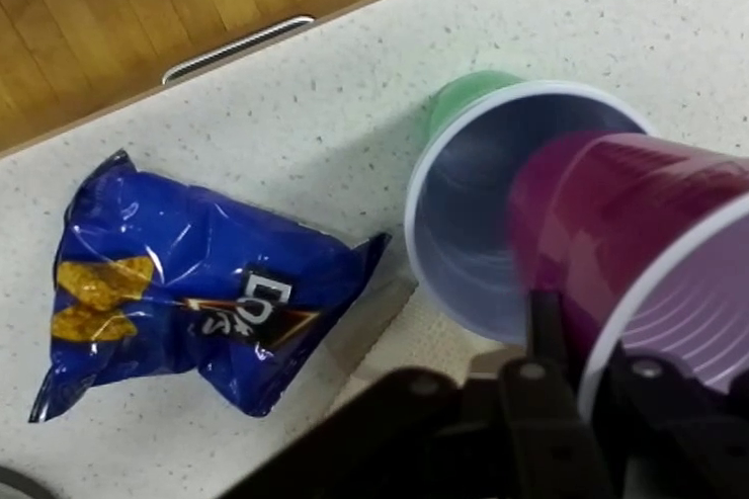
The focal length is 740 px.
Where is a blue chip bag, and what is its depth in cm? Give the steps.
Pixel: (191, 283)
Opposite edges: (53, 279), (306, 359)
Apparent span = √((306 − 53)² + (359 − 279)²) = 265 px
Actual span ≈ 11.4 cm
Distance from the camera = focal length × actual span / apparent span = 740 × 11.4 / 265 = 31.8 cm
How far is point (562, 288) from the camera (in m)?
0.16
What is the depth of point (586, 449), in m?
0.10
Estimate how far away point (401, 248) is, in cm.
37.4
